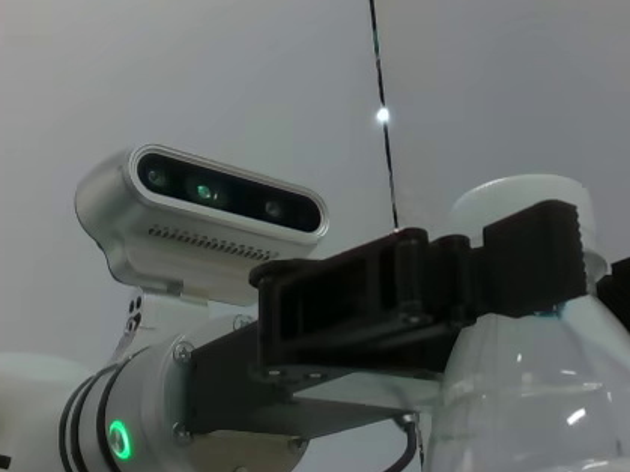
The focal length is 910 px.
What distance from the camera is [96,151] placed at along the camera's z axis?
829 mm

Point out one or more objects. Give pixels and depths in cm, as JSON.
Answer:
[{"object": "dark wall seams", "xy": [385, 136], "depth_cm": 91.3}]

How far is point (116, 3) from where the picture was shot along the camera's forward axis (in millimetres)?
857

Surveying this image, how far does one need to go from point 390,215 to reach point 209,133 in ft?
0.647

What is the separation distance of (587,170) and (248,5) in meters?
0.397

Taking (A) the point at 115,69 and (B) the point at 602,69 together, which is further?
(A) the point at 115,69

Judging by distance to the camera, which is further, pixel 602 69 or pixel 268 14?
pixel 268 14

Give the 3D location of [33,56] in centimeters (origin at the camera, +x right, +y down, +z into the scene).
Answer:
(-24.6, -15.8, 82.2)

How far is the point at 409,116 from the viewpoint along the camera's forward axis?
86.1cm

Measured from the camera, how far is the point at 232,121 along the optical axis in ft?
2.877

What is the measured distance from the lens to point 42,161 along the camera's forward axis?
2.660 ft

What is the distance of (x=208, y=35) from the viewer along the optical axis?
882 mm

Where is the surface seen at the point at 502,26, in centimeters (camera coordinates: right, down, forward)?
(15.3, -17.0, 74.1)

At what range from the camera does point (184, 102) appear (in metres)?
0.863

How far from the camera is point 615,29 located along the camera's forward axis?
638mm

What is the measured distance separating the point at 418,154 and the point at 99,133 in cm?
29.1

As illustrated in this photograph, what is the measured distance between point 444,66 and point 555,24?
13.8 centimetres
